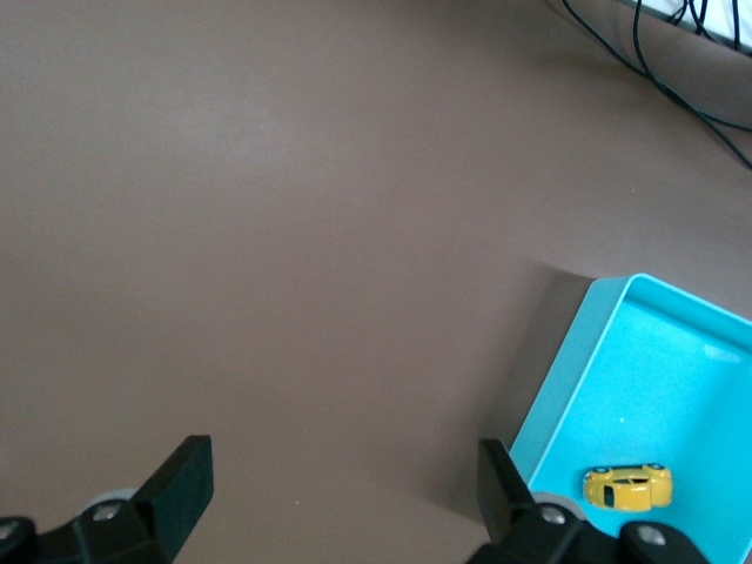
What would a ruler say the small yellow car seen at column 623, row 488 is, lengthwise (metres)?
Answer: 0.10
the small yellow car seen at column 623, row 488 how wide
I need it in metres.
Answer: 0.05
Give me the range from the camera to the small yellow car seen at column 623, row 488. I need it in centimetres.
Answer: 54
